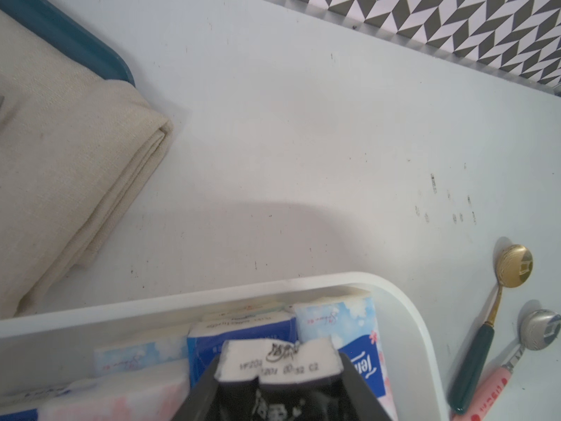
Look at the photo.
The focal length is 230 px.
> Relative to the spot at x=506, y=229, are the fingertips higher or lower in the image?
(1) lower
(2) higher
1
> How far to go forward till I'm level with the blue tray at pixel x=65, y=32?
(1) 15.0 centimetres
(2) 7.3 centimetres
1
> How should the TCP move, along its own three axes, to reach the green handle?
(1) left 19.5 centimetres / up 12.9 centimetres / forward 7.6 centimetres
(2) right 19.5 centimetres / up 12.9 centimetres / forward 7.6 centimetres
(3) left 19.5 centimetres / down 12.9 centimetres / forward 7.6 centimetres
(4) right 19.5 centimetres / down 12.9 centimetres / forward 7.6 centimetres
4
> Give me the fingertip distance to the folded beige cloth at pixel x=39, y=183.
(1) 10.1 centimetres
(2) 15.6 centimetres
2
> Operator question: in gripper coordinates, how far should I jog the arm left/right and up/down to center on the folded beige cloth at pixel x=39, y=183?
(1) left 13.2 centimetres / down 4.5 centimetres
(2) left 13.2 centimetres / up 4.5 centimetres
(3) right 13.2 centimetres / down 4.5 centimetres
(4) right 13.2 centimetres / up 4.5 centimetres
2
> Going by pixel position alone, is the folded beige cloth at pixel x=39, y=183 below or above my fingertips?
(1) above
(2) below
1
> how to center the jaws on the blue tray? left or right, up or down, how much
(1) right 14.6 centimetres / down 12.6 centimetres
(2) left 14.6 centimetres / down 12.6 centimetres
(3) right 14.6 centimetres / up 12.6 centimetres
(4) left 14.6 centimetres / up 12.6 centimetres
4
